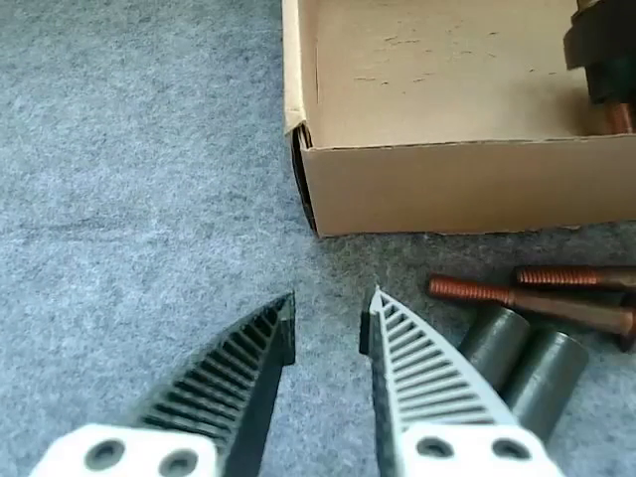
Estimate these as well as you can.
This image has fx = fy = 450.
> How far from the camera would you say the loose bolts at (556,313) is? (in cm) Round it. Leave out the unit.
15
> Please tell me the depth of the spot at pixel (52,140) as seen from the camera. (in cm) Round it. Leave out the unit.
21
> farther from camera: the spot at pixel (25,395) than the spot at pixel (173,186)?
no
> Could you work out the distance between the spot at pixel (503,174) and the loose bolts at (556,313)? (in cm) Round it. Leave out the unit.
5
